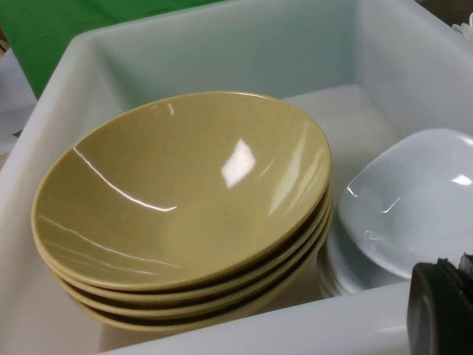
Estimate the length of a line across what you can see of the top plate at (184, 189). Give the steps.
Actual span ≈ 21.1 cm
Edges: (34, 234), (328, 149)
Apparent span = sqrt((328 - 34)^2 + (234 - 149)^2) = 306 px
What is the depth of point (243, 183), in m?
0.416
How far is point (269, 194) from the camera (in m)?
0.393
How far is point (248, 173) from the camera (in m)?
0.415
